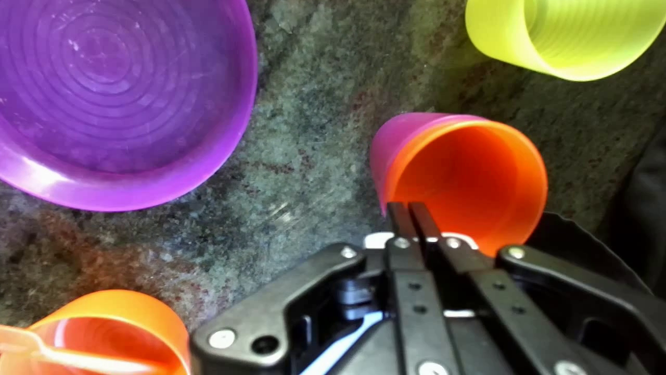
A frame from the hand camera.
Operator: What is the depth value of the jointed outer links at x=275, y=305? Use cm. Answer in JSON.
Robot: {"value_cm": 9.6}
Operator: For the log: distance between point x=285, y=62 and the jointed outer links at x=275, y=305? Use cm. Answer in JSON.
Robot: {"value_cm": 18.7}
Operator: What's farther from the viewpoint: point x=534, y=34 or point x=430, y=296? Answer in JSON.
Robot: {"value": "point x=534, y=34"}
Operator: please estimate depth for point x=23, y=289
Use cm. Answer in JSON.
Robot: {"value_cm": 27.5}
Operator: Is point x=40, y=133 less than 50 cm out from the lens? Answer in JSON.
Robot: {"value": true}
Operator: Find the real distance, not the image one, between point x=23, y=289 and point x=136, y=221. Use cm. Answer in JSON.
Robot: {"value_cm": 9.8}
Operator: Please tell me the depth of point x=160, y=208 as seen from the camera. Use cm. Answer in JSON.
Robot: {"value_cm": 26.7}
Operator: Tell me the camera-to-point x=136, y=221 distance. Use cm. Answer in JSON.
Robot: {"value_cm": 26.8}
